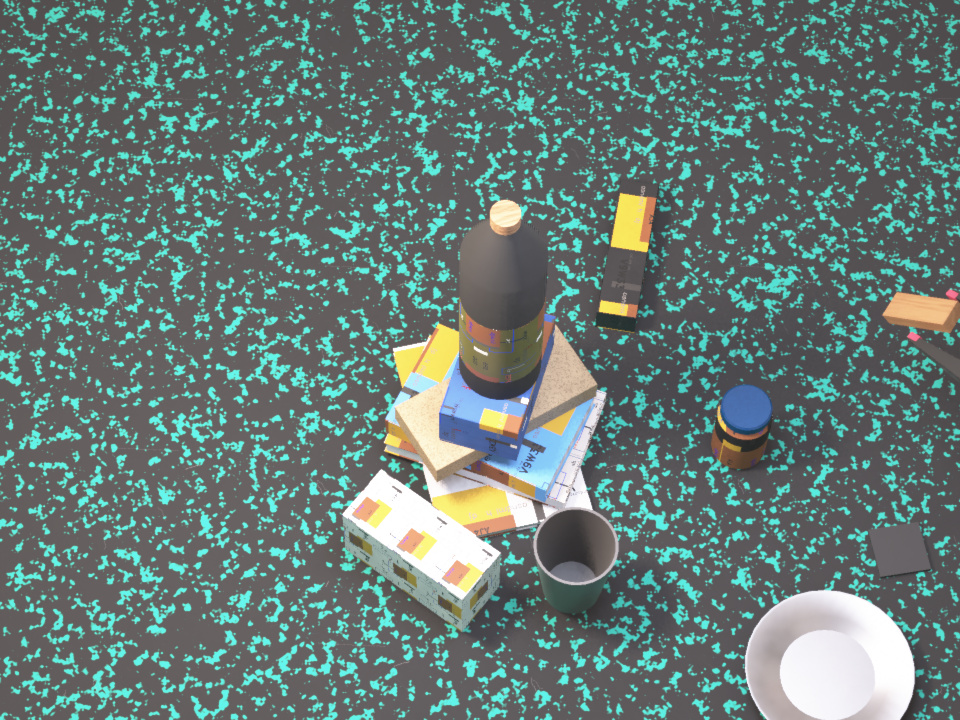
The surface at (618,642) sits 2.79 metres from the camera.
As far as I can tell, the bottle @ (502,304) is 2.56 metres from the camera.
The distance of the jar @ (742,427) from the bottle @ (502,304) is about 0.38 metres.
The plate @ (829,660) lies at roughly 2.78 metres from the camera.
